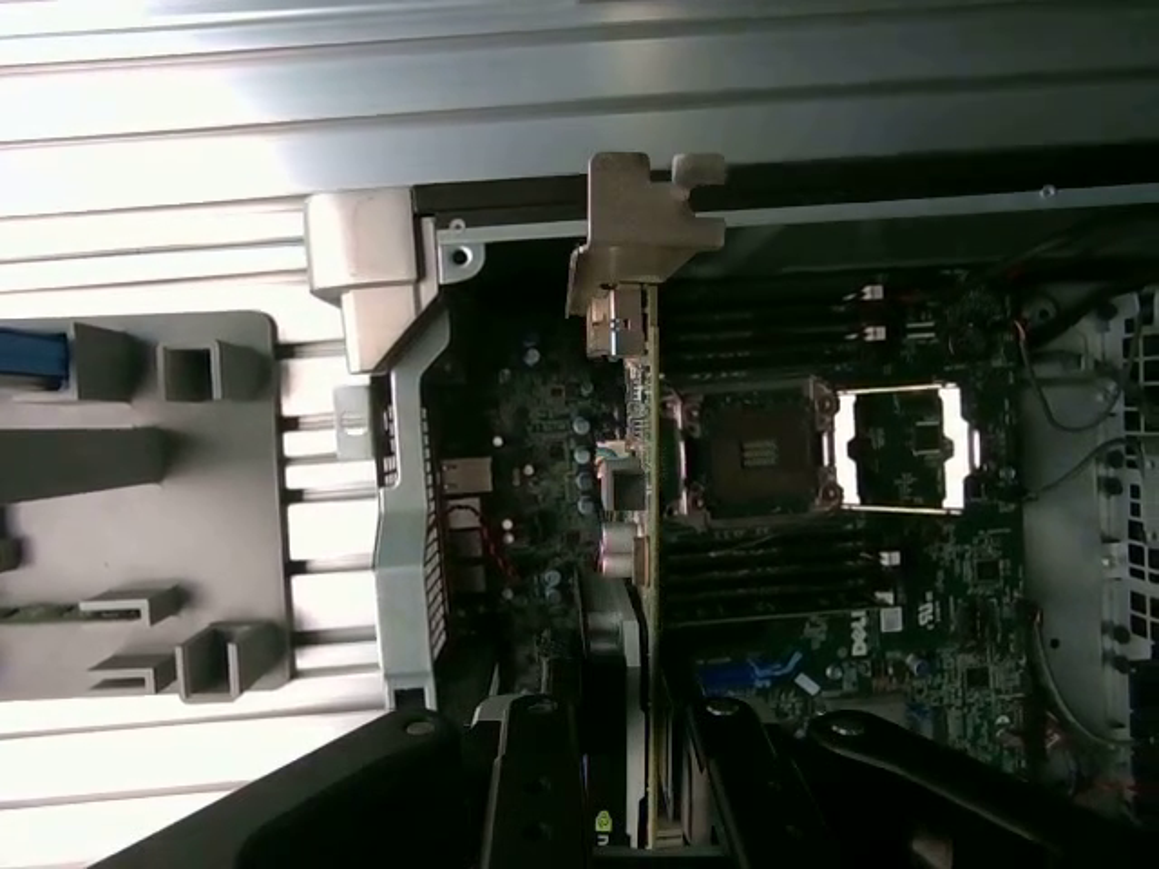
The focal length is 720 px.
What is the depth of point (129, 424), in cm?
38.3
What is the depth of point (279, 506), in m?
0.39
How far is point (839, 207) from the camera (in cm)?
22.4
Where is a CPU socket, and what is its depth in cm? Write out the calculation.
Pixel: (754, 444)
Endpoints: (680, 456), (832, 450)
Span in the image = √((832 - 680)² + (456 - 450)²) = 152 px
Real span ≈ 8.0 cm
Distance from the camera = focal length × real span / span in the image = 720 × 8.0 / 152 = 37.9 cm
